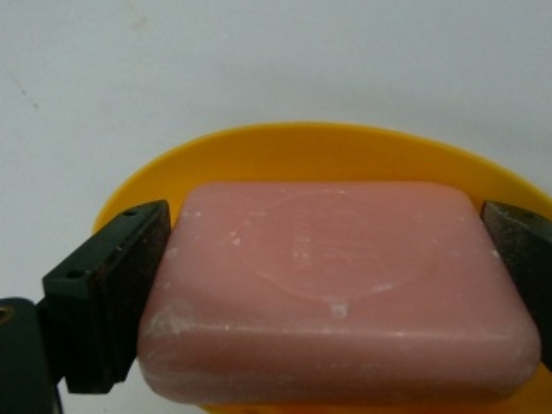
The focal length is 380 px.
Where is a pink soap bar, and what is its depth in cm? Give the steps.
Pixel: (335, 297)
Endpoints: (152, 292), (516, 292)
Span in pixels = 516 - 152 = 364 px
Physical span ≈ 7.1 cm
Depth = focal length · physical span / span in pixels = 380 · 7.1 / 364 = 7.4 cm
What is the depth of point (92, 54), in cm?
20.2
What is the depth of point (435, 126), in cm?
15.5
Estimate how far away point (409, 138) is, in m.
0.096
